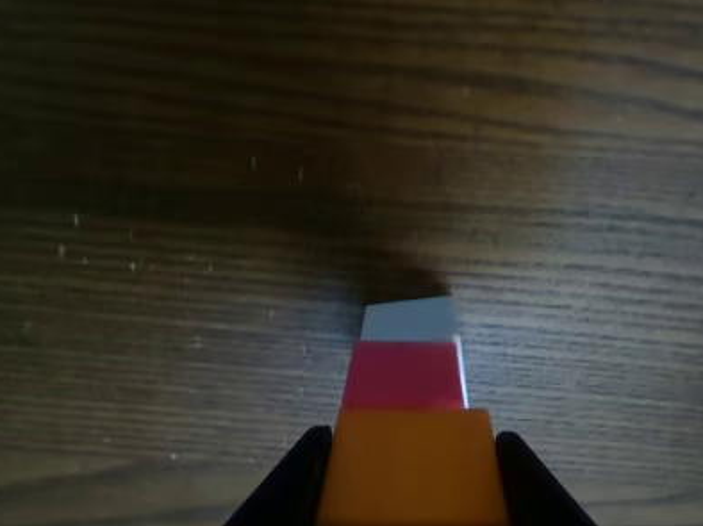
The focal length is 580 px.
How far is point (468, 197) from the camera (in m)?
0.160
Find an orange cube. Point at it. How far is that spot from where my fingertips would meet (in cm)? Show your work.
Where the fingertips would meet: pixel (406, 465), depth: about 9.6 cm
Orange cube: pixel (411, 507), depth: about 7.6 cm
Ahead = object depth - fingertip depth = 7.6 - 9.6 = -2.0 cm
Right of the fingertips: about 0.1 cm
Down from the fingertips: about -0.2 cm
Distance = sqrt(ahead^2 + right^2 + down^2) = sqrt((-2.0)^2 + 0.1^2 + (-0.2)^2) = 2.0 cm
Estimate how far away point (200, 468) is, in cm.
18.5
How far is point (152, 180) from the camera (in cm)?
15.9
